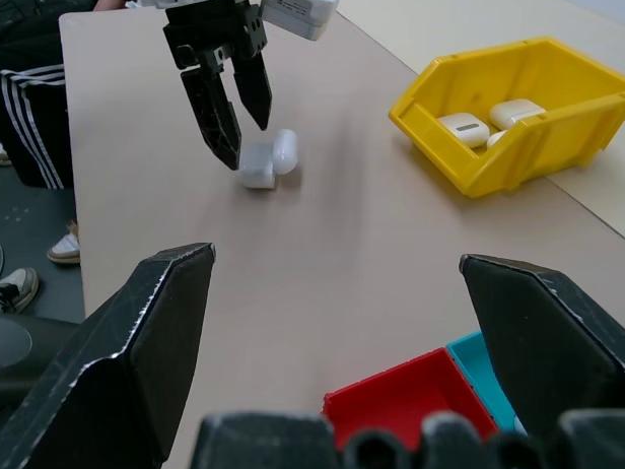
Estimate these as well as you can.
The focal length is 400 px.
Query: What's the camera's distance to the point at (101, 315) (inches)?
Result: It's about 2.5 inches away.
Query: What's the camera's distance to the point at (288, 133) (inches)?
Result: It's about 13.4 inches away.
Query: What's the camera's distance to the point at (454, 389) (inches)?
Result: It's about 7.9 inches away.
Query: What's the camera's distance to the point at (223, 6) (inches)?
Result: It's about 10.0 inches away.
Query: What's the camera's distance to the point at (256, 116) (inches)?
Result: It's about 13.4 inches away.
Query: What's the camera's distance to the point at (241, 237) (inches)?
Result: It's about 11.7 inches away.
